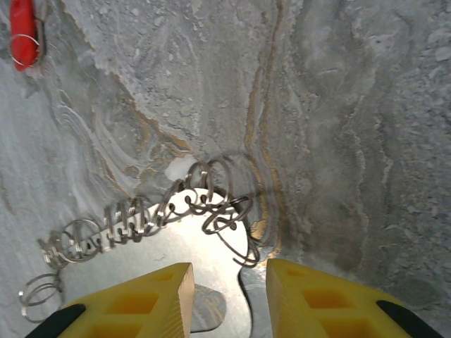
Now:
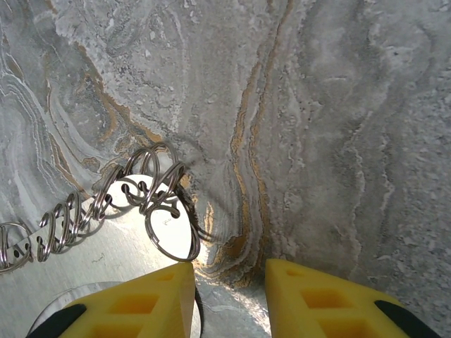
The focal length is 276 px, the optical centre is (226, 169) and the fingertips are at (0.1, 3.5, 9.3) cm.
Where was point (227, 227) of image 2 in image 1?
[248, 214]
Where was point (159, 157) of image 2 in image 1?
[186, 159]
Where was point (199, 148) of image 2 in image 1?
[218, 147]
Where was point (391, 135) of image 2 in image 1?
[383, 114]
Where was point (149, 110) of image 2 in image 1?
[174, 120]
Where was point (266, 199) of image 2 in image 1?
[279, 185]
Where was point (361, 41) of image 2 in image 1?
[346, 36]
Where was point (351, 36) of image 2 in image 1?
[337, 32]
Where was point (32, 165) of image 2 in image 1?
[86, 178]
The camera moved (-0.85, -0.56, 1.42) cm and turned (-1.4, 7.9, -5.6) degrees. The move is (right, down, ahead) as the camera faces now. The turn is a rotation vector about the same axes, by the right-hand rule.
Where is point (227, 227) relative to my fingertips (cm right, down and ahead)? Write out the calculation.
In image 1: (248, 214)
Lens distortion: small
With the camera's turn undone = (248, 214) rotated by (1.4, -7.9, 5.6) degrees = (206, 207)
Shift in x = 206 − 227 = -21 px
Pixels from centre = 206 − 226 = -20 px
Depth = (focal length × move right − pixels from centre × move ahead) ÷ shift = (276 × (-0.85) − (-20) × 1.42) ÷ (-21) = (-234.6 − (-28.4)) ÷ (-21) = -206.2 ÷ (-21) = 9.8 cm
Right of the camera = (x − centre x) × depth ÷ focal length = (227 − 226) × 9.8 ÷ 276 = 0.0 cm
Down from the camera = (y − centre y) × depth ÷ focal length = (227 − 169) × 9.8 ÷ 276 = 2.1 cm
From the fingertips = (right, down, depth) − fingertips = (0.0, 2.1, 9.8) − (0.1, 3.5, 9.3) = (-0.1, -1.4, 0.5) cm
Would the fingertips close on that exact spot? maybe
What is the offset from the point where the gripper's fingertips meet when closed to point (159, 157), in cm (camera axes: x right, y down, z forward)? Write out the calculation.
In image 1: (186, 159)
Lens distortion: small
With the camera's turn undone = (186, 159) rotated by (1.4, -7.9, 5.6) degrees = (148, 146)
Shift in x = 148 − 159 = -11 px
Pixels from centre = 148 − 226 = -78 px
Depth = (focal length × move right − pixels from centre × move ahead) ÷ shift = (276 × (-0.85) − (-78) × 1.42) ÷ (-11) = (-234.6 − (-110.76)) ÷ (-11) = -123.84 ÷ (-11) = 11.3 cm
Right of the camera = (x − centre x) × depth ÷ focal length = (159 − 226) × 11.3 ÷ 276 = -2.7 cm
Down from the camera = (y − centre y) × depth ÷ focal length = (157 − 169) × 11.3 ÷ 276 = -0.5 cm
From the fingertips = (right, down, depth) − fingertips = (-2.7, -0.5, 11.3) − (0.1, 3.5, 9.3) = (-2.8, -4.0, 2.0) cm
Would the fingertips close on that exact spot? no
